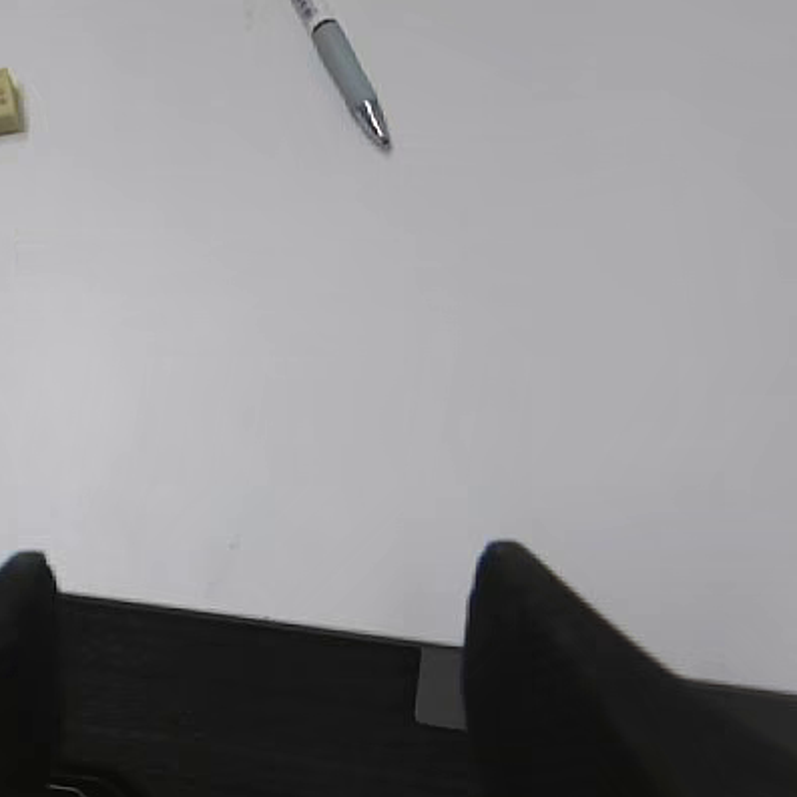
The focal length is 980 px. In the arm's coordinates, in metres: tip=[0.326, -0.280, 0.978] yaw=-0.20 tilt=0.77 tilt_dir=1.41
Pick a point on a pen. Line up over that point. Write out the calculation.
Pen: at (336, 55)
Going straight down, the gripper lands at: (286, 749)
Error right in the image ≈ 0.024 m
Error up in the image ≈ 0.238 m
Image right, in the arm's axes = (cos(yaw), sin(yaw)) = (cos(-0.20), sin(-0.20)) = (0.980, -0.199)
Image up, in the arm's axes = (-sin(yaw), cos(yaw)) = (0.199, 0.980)
Move = error right × image right + error up × image up = 0.024 × (0.980, -0.199) + 0.238 × (0.199, 0.980) = (0.071, 0.228) m
New position = tip + move = (0.326, -0.280) + (0.071, 0.228) = (0.397, -0.052) m
Distance to move = √(0.071² + 0.228²) = 0.239 m
Lined up to begin with (within 0.02 m)? 0.239 ≥ 0.02, so no
